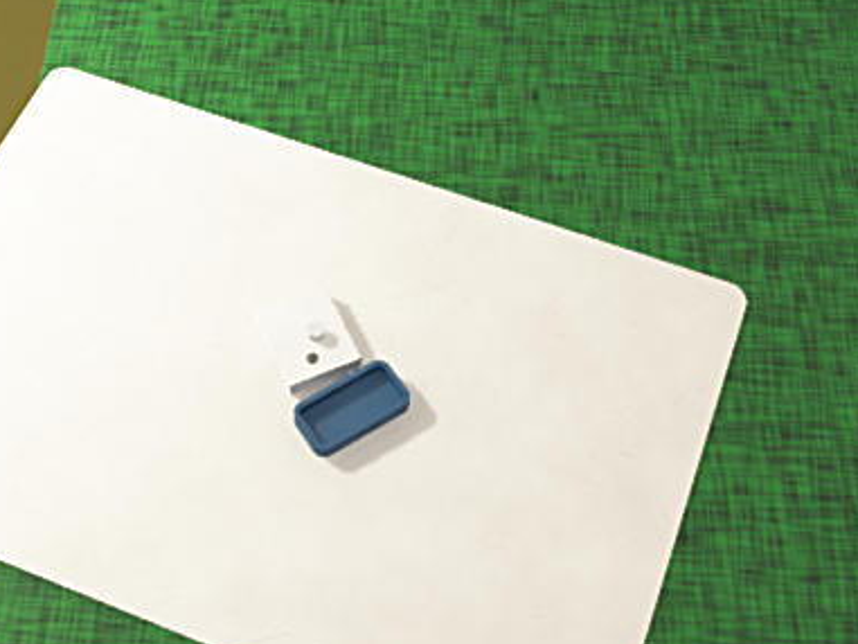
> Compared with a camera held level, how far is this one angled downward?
roughly 59°
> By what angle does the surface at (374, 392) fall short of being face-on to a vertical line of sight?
roughly 0°
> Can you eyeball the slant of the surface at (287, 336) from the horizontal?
roughly 0°
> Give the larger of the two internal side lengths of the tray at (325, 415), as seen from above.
roughly 0.07 m
